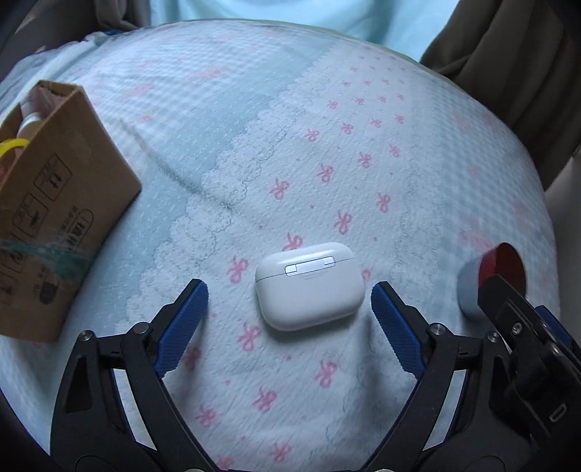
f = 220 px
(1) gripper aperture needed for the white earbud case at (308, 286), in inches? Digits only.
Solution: 2.2
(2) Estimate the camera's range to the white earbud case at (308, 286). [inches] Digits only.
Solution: 4.2
